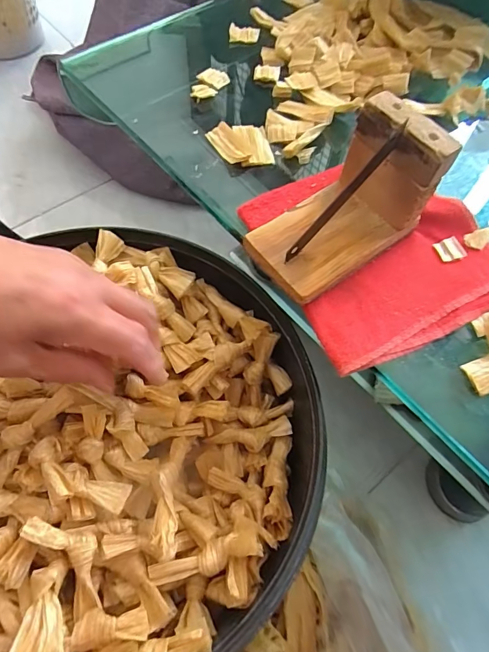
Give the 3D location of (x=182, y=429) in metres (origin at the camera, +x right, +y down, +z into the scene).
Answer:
(-0.048, 0.080, 0.313)

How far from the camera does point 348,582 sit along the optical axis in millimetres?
475

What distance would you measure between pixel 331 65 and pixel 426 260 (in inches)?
8.54

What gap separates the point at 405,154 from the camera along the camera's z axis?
239mm

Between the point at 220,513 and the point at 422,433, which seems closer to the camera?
the point at 220,513

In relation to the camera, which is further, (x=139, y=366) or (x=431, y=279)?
(x=431, y=279)

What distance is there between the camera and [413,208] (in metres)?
0.259

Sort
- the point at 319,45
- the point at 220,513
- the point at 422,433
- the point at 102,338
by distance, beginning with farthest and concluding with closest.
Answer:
1. the point at 422,433
2. the point at 319,45
3. the point at 220,513
4. the point at 102,338

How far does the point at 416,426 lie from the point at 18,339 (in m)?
0.484

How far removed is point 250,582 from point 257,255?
209 millimetres

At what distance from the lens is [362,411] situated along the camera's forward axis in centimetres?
67.5

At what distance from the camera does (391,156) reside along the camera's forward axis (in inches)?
9.64

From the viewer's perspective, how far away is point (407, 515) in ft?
2.005

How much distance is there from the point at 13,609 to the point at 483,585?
23.05 inches

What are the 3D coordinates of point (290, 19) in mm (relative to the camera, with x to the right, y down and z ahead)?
(47, -310, 409)

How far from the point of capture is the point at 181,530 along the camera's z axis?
28.5cm

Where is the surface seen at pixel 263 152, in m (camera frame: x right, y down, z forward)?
(0.015, -0.145, 0.337)

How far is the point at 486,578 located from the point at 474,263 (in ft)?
1.656

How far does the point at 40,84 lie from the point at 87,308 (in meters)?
0.837

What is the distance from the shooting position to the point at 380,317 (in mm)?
266

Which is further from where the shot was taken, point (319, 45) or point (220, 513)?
point (319, 45)

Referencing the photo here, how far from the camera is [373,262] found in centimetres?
28.6

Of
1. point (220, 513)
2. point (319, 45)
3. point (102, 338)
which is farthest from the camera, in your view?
point (319, 45)
